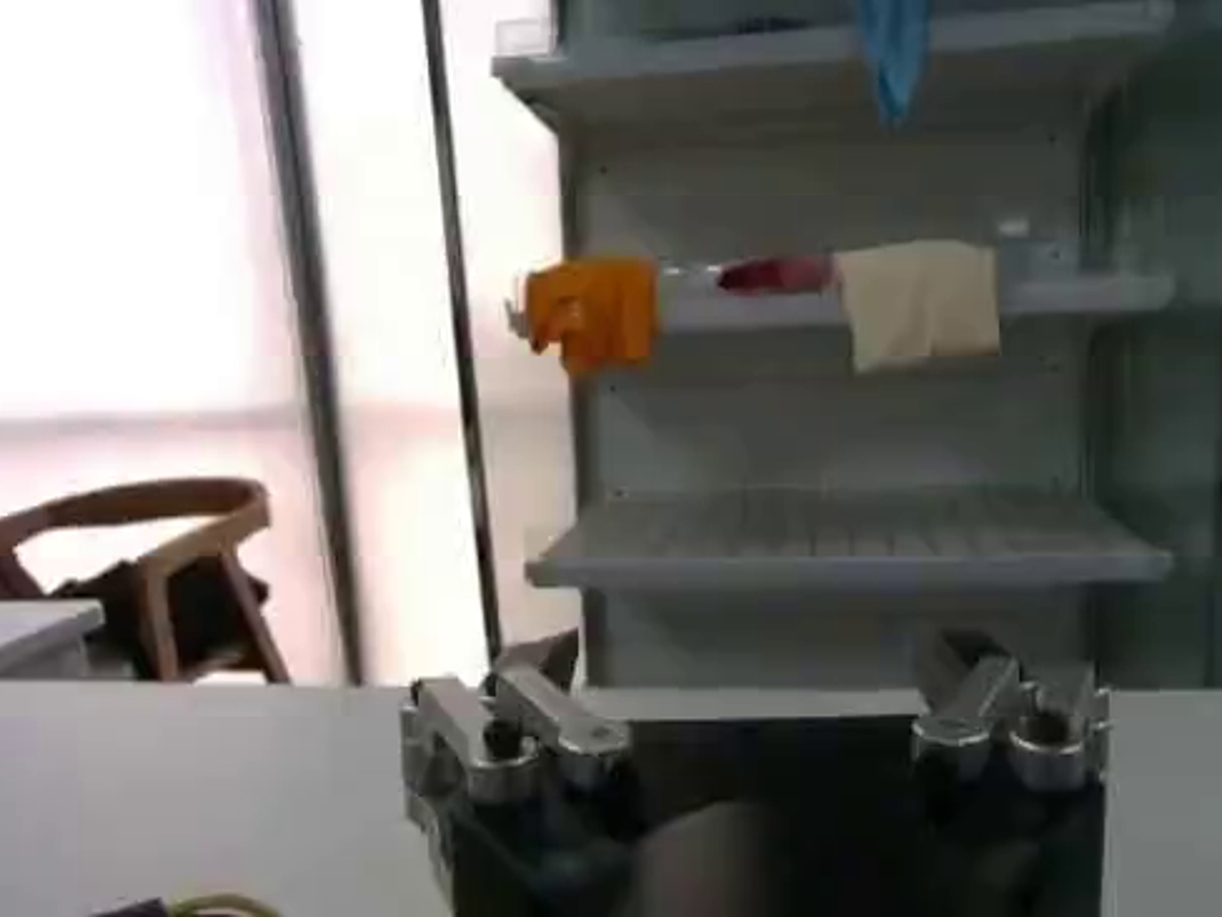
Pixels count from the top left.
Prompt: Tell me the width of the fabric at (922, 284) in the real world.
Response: Around 19.2 cm.

